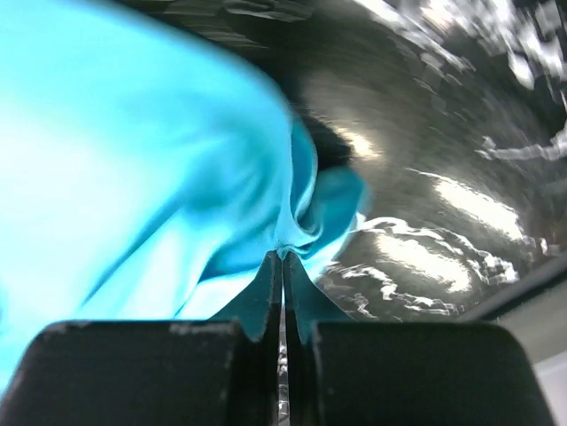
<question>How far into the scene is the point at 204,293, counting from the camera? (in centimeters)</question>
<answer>25.5 centimeters</answer>
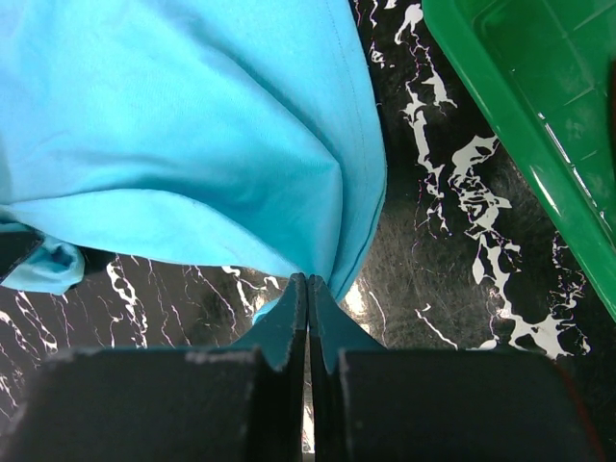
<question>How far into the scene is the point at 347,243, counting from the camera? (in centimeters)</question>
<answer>20.3 centimeters</answer>
